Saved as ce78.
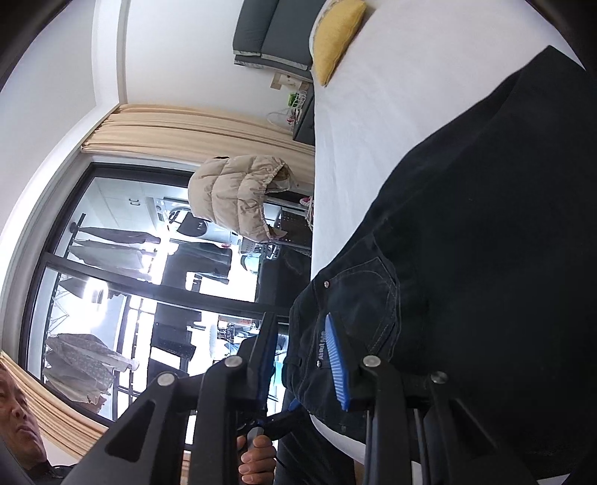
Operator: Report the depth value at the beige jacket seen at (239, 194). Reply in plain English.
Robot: It's roughly 122 centimeters from the lens.
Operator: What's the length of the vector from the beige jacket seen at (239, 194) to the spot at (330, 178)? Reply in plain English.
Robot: Best guess: 87 centimeters.
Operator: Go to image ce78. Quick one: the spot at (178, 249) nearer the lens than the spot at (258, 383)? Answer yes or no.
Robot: no
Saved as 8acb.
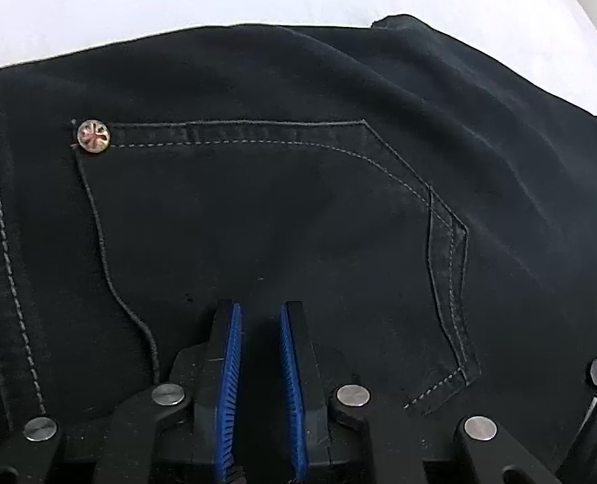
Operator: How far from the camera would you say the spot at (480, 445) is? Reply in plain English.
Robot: It's roughly 7 centimeters from the lens.
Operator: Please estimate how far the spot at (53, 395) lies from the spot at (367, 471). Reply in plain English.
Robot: I get 9 centimeters.
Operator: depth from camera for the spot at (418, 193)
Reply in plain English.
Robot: Approximately 18 centimeters.
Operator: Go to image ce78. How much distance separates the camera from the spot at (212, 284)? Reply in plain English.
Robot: It's about 262 centimeters away.
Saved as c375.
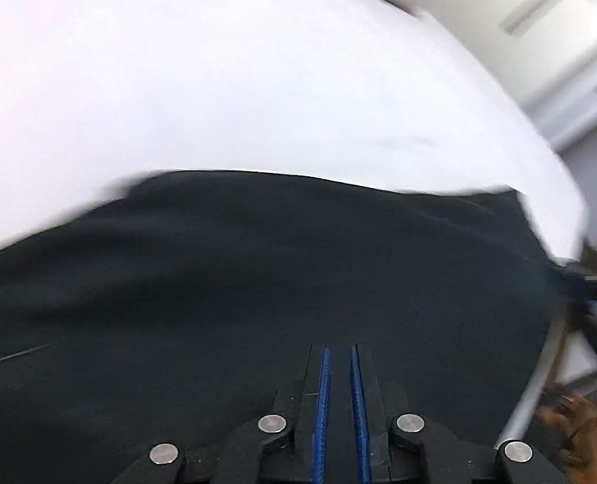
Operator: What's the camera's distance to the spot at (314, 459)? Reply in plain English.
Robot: 7 centimeters or so.
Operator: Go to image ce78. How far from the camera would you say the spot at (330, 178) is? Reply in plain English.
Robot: Somewhere near 47 centimeters.
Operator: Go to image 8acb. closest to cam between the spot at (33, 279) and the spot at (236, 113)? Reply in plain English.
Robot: The spot at (33, 279), I think.
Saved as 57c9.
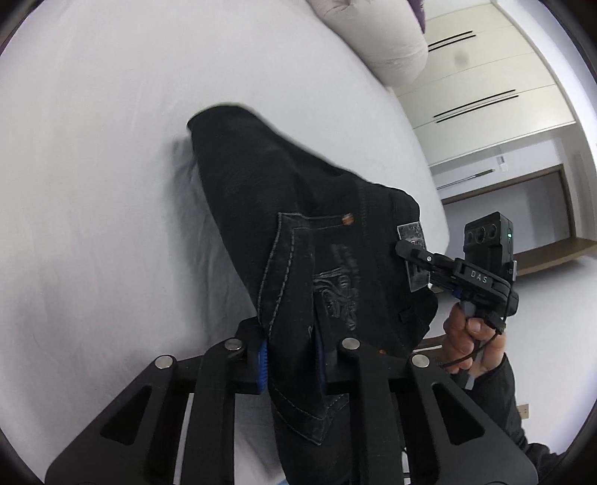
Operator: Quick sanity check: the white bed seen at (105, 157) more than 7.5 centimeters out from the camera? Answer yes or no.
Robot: yes
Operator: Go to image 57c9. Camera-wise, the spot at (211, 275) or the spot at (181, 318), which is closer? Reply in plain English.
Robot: The spot at (181, 318) is closest.
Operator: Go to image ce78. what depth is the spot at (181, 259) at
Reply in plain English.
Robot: That's 247 centimeters.
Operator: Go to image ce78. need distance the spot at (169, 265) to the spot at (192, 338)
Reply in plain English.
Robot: They're about 90 centimeters apart.
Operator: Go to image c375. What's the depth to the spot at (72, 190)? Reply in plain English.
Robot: Somewhere near 25 centimeters.
